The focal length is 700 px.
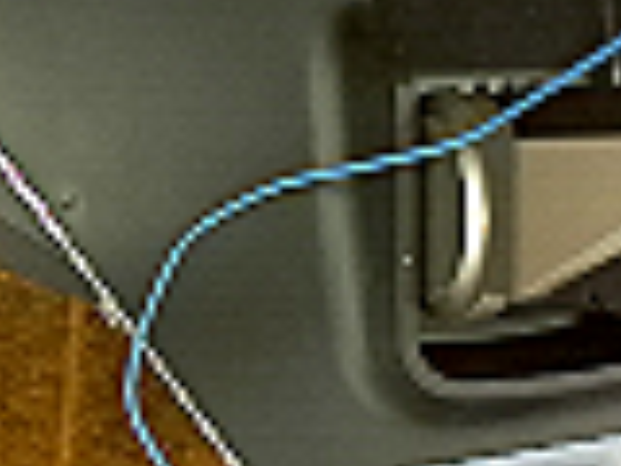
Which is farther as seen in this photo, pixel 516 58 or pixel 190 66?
pixel 516 58

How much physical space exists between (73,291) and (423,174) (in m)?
0.229

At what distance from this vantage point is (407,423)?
41.6 centimetres

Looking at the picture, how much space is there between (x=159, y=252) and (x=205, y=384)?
0.078 m

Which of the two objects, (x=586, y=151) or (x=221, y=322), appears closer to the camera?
(x=586, y=151)

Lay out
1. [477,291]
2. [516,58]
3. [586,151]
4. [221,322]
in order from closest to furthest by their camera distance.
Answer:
[586,151] → [477,291] → [221,322] → [516,58]

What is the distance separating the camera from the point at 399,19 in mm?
449

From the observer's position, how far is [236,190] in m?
0.388

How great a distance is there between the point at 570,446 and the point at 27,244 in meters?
0.358

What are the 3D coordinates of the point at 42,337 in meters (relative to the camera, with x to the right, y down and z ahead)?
(-0.256, 0.100, 0.664)

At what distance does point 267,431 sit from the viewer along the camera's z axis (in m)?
0.397

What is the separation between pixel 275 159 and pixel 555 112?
0.486ft

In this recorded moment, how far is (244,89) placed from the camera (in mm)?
391

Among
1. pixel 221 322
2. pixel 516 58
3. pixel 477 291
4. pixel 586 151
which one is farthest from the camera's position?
pixel 516 58

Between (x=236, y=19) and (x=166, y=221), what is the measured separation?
119 mm

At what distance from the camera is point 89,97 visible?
374 millimetres

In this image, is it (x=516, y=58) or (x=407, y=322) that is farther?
(x=516, y=58)

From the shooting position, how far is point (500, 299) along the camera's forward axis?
1.123 feet

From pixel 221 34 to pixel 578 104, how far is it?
19.4 centimetres

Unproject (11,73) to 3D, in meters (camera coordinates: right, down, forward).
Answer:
(-0.158, -0.084, 0.366)

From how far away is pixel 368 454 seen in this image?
0.413m

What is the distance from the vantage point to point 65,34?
1.221 feet

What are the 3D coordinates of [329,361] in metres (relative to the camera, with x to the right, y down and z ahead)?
(0.011, 0.073, 0.401)
